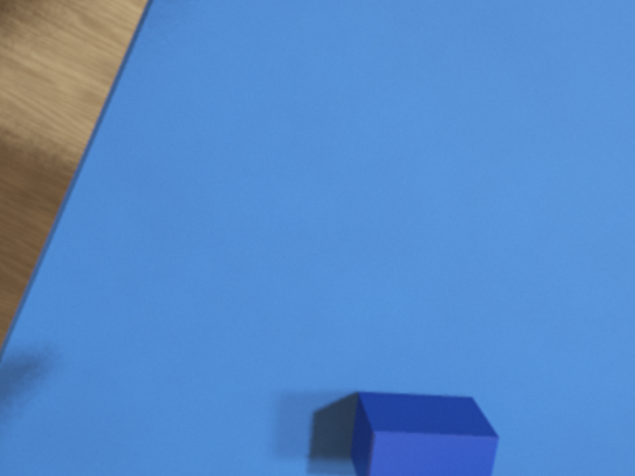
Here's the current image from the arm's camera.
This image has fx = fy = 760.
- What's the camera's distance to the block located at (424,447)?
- 25.8cm
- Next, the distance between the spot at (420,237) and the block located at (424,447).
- 7.1cm
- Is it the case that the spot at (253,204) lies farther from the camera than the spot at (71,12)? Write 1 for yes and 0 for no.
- 0
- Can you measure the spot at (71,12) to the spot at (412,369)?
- 93.9cm
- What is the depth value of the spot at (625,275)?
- 28.2cm
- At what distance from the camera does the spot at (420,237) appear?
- 26.9cm
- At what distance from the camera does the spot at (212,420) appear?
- 27.9cm
